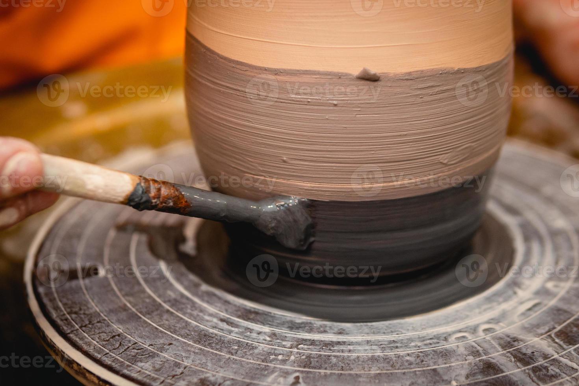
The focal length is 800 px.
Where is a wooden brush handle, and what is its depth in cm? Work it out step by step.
Location: (87, 180)
Endpoints: (44, 171), (132, 190)
Span in pixels = √((132 - 44)² + (190 - 171)²) = 90 px
Real span ≈ 3.8 cm
Distance = focal length × real span / span in pixels = 800 × 3.8 / 90 = 33.8 cm
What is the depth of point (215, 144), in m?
0.375
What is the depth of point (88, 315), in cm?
37.7
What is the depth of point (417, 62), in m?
0.337
